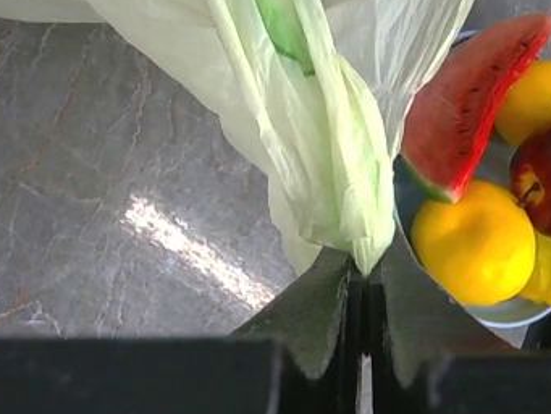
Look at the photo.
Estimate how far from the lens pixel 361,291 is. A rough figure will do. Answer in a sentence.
The depth is 0.10 meters.
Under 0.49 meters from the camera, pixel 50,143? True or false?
true
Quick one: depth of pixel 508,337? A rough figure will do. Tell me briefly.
0.44 meters or so.
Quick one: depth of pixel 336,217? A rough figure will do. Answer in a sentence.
It's 0.12 meters away.
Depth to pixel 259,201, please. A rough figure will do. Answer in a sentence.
The camera is 0.36 meters from pixel 259,201.
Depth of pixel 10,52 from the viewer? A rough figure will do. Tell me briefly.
0.30 meters.
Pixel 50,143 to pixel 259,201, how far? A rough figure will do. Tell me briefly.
Close to 0.11 meters.
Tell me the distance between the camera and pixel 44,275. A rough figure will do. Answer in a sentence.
It's roughly 0.31 meters from the lens.
